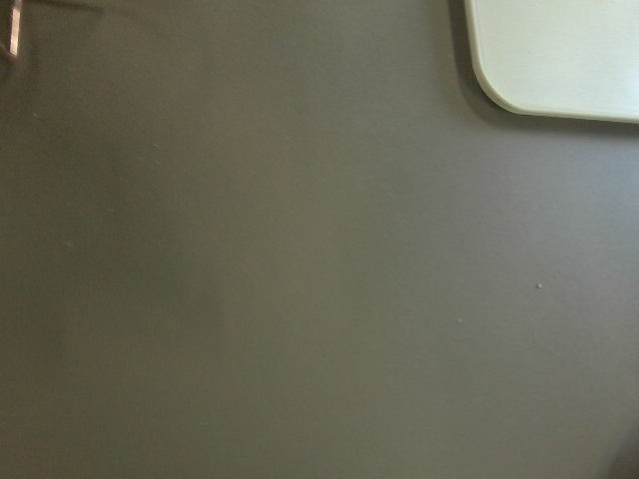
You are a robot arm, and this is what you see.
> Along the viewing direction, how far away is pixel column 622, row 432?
Approximately 12.3 inches.
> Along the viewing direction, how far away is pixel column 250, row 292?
Approximately 10.0 inches.
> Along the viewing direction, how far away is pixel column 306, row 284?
Approximately 10.4 inches.
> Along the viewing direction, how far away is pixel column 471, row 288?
Approximately 11.7 inches.
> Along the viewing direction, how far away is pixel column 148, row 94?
Approximately 10.1 inches.
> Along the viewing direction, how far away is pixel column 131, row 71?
Approximately 10.0 inches.
